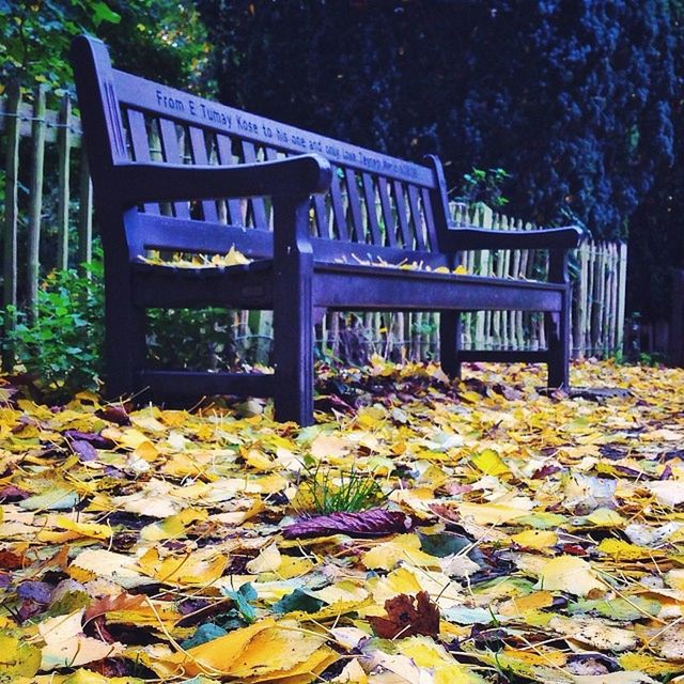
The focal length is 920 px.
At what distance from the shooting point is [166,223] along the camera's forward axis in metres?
3.15

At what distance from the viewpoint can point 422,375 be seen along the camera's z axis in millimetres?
4926

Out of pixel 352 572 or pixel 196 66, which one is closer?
pixel 352 572

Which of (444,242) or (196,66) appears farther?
(196,66)

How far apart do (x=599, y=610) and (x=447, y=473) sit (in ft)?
3.05

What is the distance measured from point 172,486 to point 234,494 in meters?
0.13

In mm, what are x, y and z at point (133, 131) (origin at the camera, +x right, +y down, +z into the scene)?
(-721, -724, 3180)

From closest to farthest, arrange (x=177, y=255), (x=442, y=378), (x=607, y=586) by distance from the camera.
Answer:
(x=607, y=586) → (x=177, y=255) → (x=442, y=378)

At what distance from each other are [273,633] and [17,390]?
2325 mm

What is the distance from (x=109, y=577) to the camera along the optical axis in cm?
123

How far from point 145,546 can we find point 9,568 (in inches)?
8.4

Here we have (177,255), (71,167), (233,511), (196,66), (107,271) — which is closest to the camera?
(233,511)

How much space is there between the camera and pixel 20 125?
12.9 feet

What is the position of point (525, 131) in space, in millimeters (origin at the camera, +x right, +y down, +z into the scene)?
(1783, -2043, 8969)

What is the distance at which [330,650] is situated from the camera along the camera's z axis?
0.94m

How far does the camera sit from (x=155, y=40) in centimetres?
1004

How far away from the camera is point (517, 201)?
8.90 m

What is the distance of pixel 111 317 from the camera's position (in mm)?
2971

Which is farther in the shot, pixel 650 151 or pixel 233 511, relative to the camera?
pixel 650 151

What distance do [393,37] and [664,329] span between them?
179 inches

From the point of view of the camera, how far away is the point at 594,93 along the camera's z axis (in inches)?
353

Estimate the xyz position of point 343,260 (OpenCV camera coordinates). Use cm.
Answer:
(1, -36, 403)

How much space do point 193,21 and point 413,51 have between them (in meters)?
4.71
